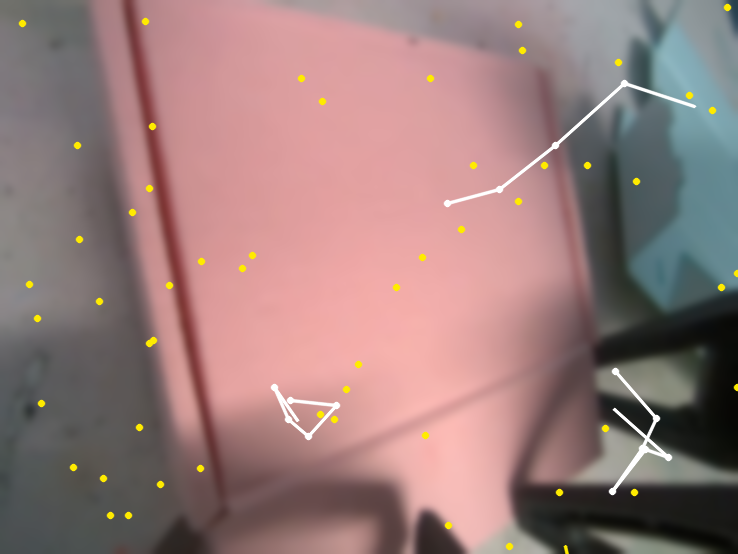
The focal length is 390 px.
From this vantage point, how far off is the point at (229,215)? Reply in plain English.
The depth of the point at (229,215) is 8.7 cm.

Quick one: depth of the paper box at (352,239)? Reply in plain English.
In camera coordinates, the paper box at (352,239) has a depth of 10.6 cm.

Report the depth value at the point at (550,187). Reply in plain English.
The camera's distance to the point at (550,187) comes out to 16.5 cm.

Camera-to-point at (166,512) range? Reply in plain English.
From the viewpoint of this photo, the point at (166,512) is 9.8 cm away.

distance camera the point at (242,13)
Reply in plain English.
In this image, the depth of the point at (242,13) is roughly 9.8 cm.

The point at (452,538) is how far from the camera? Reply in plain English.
The distance between the lens and the point at (452,538) is 8.2 cm.

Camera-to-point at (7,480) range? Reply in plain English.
The depth of the point at (7,480) is 7.9 cm.

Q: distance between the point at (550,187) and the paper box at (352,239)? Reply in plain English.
The Euclidean distance from the point at (550,187) to the paper box at (352,239) measures 9.6 cm.

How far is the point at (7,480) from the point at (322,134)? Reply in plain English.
The point at (322,134) lies at a distance from the point at (7,480) of about 11.4 cm.

